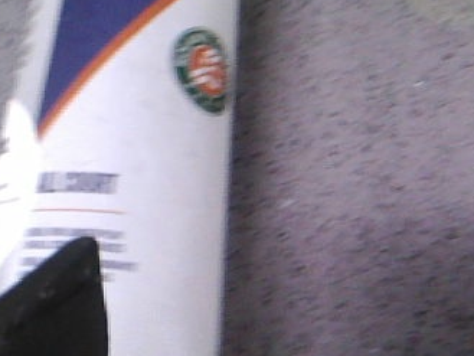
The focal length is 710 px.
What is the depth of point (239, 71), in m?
0.291
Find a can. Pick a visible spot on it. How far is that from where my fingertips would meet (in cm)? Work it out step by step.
Where the fingertips would meet: pixel (336, 280), depth: about 11.7 cm
Can: pixel (136, 117), depth: about 20.9 cm
Forward = object depth - fingertip depth = 20.9 - 11.7 = 9.2 cm
Right of the fingertips: about -5.7 cm
Down from the fingertips: about -2.3 cm
Total distance = sqrt(forward^2 + right^2 + down^2) = sqrt(9.2^2 + (-5.7)^2 + (-2.3)^2) = 11.1 cm
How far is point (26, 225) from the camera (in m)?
0.196
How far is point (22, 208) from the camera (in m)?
0.199
